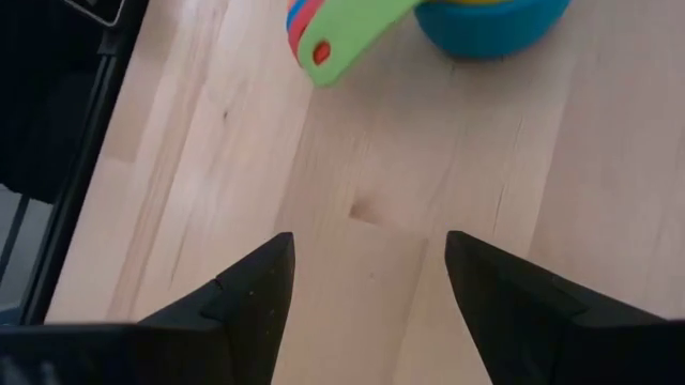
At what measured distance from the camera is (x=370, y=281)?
0.19 metres

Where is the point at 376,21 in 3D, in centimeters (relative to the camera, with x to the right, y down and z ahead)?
(1.4, -6.9, 14.1)

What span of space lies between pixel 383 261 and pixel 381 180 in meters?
0.05

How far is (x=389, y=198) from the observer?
19.8 centimetres

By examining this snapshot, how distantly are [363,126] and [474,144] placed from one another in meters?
0.07

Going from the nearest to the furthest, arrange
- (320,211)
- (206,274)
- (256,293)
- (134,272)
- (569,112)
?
(256,293)
(569,112)
(320,211)
(206,274)
(134,272)

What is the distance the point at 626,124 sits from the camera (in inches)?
6.39

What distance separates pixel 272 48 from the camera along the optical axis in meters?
0.24

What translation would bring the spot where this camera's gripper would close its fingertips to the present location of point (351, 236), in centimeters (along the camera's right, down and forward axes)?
(-0.4, 0.9, 9.3)

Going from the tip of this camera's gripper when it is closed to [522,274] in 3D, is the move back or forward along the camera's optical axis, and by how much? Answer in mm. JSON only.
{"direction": "back", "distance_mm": 35}

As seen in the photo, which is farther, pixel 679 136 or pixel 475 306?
pixel 679 136

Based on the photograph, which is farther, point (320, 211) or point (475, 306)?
point (320, 211)

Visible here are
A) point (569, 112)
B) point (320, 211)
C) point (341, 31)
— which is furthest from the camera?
point (320, 211)

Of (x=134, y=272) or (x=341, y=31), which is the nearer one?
(x=341, y=31)

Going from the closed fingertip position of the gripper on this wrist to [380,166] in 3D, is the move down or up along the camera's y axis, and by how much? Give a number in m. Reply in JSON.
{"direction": "up", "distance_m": 0.033}

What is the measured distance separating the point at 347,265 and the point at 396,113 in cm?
9.3

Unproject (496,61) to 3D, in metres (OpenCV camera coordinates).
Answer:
(0.085, -0.070, 0.188)

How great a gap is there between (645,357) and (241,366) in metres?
0.06

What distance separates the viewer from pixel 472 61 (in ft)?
0.63

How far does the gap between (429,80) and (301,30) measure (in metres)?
0.08

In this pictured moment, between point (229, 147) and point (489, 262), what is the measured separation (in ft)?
0.67

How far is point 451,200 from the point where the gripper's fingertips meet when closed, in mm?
91

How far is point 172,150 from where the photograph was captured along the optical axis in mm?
261

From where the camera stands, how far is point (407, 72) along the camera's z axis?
20.5 cm

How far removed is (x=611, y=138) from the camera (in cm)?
16.4

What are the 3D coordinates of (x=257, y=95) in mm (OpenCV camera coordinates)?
(-58, -66, 241)

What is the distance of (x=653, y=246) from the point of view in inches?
5.99
